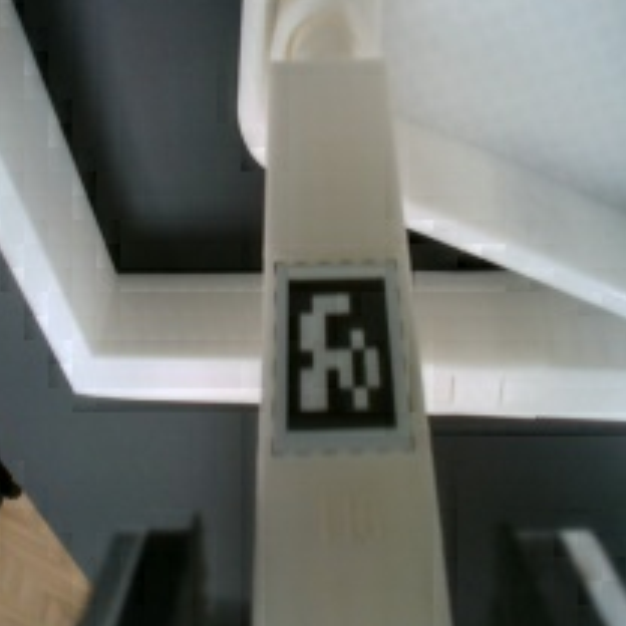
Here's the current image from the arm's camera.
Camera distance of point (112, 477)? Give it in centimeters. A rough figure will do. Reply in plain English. Point (112, 477) has a depth from the camera of 36 centimeters.
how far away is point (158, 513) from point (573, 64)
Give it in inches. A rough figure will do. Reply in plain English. Taking depth into account, point (573, 64) and point (158, 513) are 13 inches apart.
